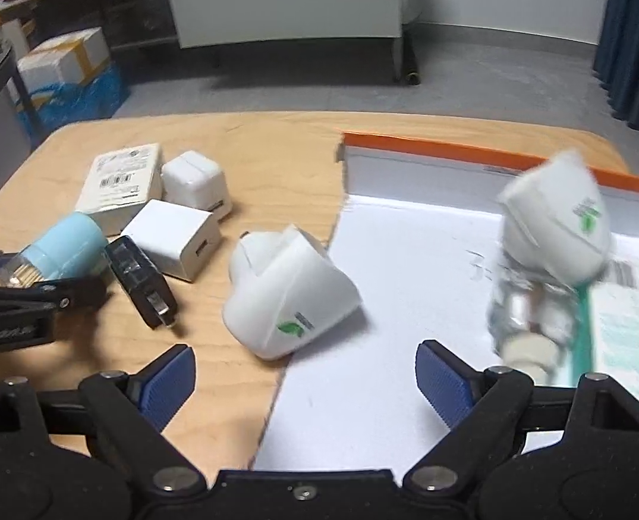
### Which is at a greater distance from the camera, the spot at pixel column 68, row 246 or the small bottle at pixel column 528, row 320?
spot at pixel column 68, row 246

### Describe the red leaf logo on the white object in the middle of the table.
The leaf logo on that white object is green, not red.

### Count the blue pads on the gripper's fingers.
There are two blue pads on the gripper's fingers.

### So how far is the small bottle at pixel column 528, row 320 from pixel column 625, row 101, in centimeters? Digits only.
126.9

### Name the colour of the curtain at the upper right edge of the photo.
Dark blue

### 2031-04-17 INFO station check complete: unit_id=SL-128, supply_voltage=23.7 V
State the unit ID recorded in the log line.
SL-128

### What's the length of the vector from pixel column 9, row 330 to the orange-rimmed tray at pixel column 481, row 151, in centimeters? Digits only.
27.3

